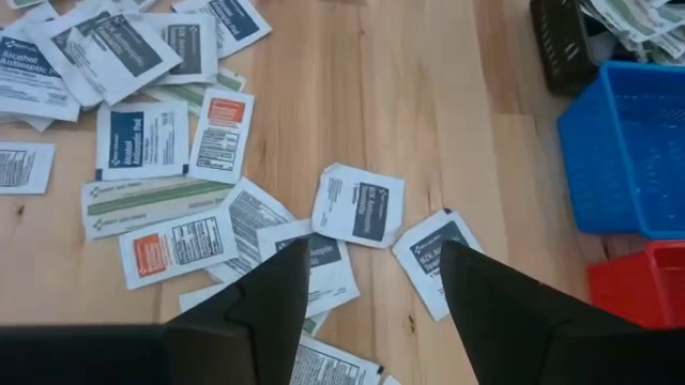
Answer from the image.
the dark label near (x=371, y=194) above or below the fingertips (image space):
above
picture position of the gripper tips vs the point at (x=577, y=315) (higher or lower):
higher
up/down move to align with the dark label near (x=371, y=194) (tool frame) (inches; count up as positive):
-1
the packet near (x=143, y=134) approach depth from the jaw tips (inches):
5
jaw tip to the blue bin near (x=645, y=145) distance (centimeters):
29
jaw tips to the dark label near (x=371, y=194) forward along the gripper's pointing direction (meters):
0.12
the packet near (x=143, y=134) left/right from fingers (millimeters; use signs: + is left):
+133
